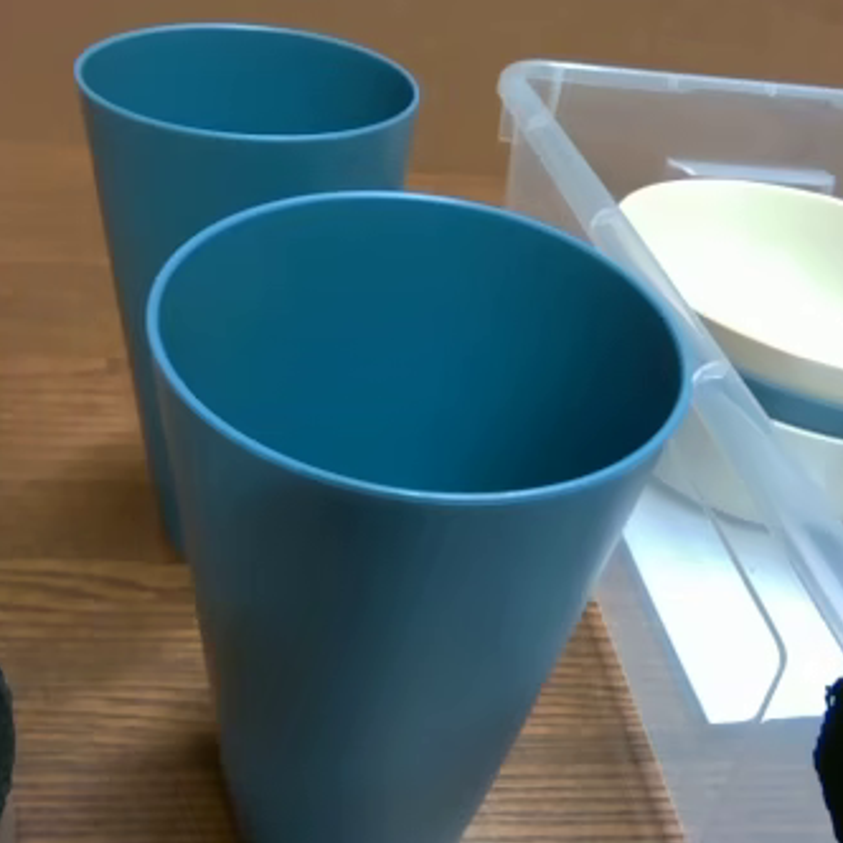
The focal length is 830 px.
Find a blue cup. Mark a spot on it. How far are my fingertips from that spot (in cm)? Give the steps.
Where the fingertips would meet: at (414, 703), depth ≈ 9.5 cm
Blue cup: at (422, 369), depth ≈ 19.8 cm
Forward = object depth - fingertip depth = 19.8 - 9.5 = 10.3 cm
Right of the fingertips ≈ 0.1 cm
Down from the fingertips ≈ -4.4 cm
Straight-line distance = sqrt(forward^2 + right^2 + down^2) = sqrt(10.3^2 + 0.1^2 + (-4.4)^2) = 11.2 cm
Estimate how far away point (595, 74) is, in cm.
37.4
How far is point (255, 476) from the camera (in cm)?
11.7
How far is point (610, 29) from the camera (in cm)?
55.5
